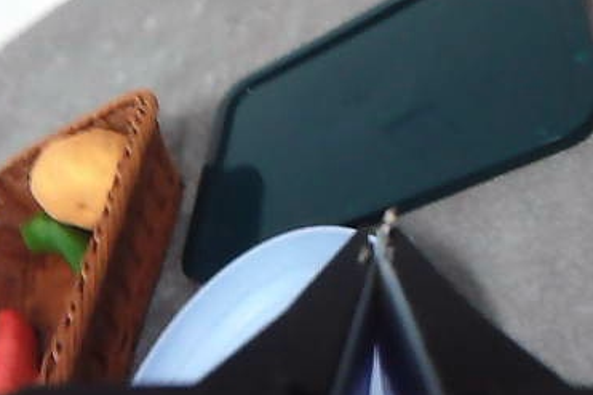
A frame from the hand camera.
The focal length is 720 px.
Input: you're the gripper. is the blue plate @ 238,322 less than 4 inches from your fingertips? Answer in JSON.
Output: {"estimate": false}
